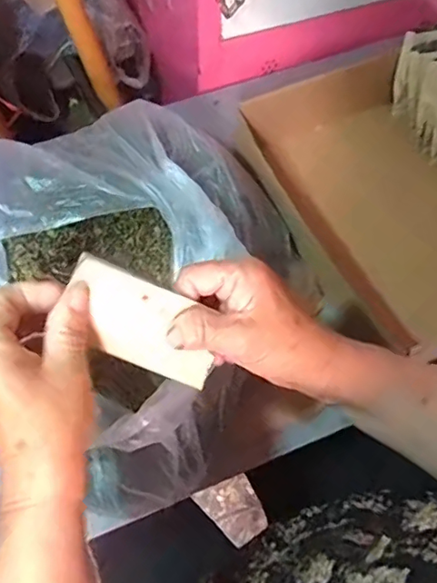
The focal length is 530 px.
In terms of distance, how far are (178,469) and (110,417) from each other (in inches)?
2.60

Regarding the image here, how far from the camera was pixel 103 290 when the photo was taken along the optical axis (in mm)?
314

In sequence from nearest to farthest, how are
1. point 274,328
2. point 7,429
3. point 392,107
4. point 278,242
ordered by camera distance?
point 7,429 < point 274,328 < point 278,242 < point 392,107

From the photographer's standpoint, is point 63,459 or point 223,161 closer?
point 63,459

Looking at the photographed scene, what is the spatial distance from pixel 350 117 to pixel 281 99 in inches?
3.95

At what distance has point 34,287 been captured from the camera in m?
0.31

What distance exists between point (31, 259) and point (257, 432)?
0.25 meters

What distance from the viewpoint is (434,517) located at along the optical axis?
0.29 m

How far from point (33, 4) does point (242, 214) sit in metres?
0.72

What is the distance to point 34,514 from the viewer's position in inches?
10.35

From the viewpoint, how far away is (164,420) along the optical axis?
404mm

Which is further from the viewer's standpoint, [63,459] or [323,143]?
[323,143]

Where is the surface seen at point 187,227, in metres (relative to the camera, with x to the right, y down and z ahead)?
(-0.028, -0.057, 0.462)

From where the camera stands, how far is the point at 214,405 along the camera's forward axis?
0.45 m

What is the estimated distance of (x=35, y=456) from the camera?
265 millimetres

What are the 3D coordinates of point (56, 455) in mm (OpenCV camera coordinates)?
(-82, 82, 269)

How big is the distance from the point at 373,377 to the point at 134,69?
2.621 ft

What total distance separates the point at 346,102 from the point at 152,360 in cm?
48.6

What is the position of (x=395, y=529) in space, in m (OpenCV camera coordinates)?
(0.094, 0.128, 0.306)

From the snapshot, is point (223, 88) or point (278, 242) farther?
point (223, 88)

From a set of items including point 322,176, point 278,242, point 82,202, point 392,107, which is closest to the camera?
point 82,202

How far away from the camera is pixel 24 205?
46.4cm

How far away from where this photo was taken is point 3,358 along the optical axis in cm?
27.2
